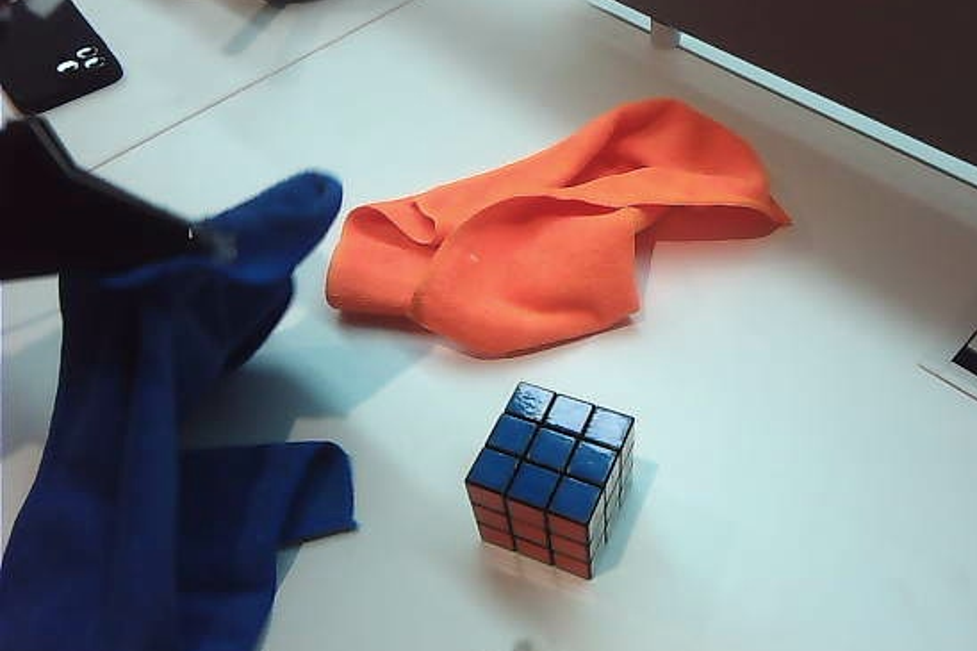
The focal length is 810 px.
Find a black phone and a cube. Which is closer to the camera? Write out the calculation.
Black phone: pixel (54, 56), depth ≈ 63.5 cm
Cube: pixel (548, 478), depth ≈ 34.4 cm
Compare the depths: 34.4 < 63.5
Closer: cube
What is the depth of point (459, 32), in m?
0.660
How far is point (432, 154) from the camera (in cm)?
56.9
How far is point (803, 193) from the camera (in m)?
0.532
